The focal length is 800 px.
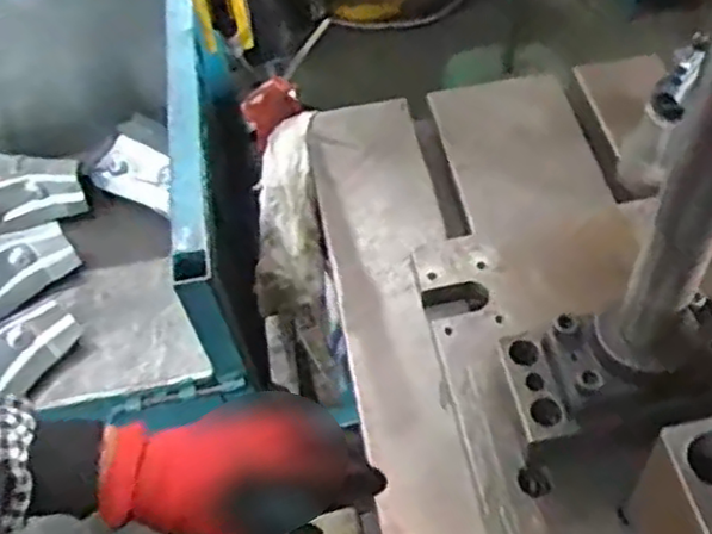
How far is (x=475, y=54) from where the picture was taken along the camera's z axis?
2.409 meters

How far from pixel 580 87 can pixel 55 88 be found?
87.1 centimetres

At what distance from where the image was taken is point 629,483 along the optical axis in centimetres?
46.7

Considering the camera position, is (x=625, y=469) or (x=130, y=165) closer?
(x=625, y=469)

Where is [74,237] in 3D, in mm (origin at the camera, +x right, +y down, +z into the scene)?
(-461, -49, 1330)

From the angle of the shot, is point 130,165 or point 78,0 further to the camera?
point 130,165

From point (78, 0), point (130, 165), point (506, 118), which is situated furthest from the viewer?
point (130, 165)

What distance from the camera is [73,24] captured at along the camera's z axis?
1.223 metres

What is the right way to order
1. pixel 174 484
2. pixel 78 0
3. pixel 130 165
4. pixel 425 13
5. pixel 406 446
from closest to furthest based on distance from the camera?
1. pixel 174 484
2. pixel 406 446
3. pixel 78 0
4. pixel 130 165
5. pixel 425 13

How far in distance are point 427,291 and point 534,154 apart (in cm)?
23.0

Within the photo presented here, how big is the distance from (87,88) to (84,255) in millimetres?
273

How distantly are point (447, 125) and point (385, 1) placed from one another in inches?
76.16

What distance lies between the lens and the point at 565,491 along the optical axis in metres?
0.485

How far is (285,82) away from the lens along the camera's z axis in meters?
0.862

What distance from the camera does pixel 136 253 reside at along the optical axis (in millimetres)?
1308

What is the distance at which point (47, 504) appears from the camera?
462 mm

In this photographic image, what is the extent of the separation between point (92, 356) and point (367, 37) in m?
1.887

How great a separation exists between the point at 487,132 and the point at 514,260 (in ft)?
0.566

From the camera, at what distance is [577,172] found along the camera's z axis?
852mm

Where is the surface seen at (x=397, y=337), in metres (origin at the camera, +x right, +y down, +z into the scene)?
(0.037, 0.063, 0.708)

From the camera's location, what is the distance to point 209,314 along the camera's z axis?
85.5 cm

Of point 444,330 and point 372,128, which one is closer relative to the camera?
point 444,330

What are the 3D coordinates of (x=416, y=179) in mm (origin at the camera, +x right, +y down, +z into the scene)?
(59, -85, 767)
